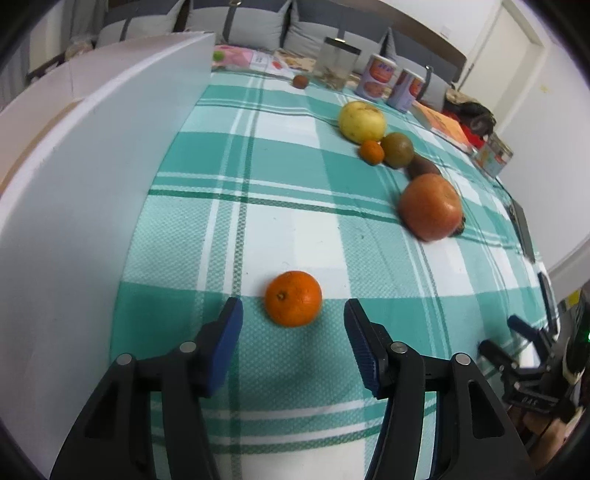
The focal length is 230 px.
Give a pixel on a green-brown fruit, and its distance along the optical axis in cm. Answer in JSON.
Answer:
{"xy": [397, 149], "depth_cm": 24.8}

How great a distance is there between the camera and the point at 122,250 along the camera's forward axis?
120 millimetres

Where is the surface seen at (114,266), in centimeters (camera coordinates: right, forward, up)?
(-10.9, 10.8, -1.4)

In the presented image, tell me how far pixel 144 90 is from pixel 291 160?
0.509ft

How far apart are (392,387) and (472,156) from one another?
0.734 m

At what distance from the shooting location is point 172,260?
0.136 m

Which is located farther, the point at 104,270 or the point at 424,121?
the point at 424,121

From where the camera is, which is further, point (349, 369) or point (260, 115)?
point (260, 115)

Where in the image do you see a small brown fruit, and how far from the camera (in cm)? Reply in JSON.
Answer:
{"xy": [299, 81], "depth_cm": 35.2}

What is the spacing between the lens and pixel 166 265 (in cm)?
13.3

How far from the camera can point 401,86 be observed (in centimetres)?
41.6

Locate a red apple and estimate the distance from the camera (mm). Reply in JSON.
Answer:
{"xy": [430, 206], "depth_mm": 180}

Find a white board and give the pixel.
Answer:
[74, 177]

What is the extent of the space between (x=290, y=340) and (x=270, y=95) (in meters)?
0.355

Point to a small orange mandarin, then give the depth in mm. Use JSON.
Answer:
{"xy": [293, 298], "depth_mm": 121}

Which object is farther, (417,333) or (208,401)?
(417,333)

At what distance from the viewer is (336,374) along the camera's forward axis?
12.2 centimetres

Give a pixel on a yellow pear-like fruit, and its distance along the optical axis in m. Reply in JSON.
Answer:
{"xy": [362, 122], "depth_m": 0.246}

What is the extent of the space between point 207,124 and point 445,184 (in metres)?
0.269

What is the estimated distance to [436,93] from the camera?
3.300 feet

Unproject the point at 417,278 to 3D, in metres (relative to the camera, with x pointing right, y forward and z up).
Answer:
(0.111, 0.180, -0.030)

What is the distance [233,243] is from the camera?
0.508 ft

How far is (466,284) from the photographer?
0.195 metres
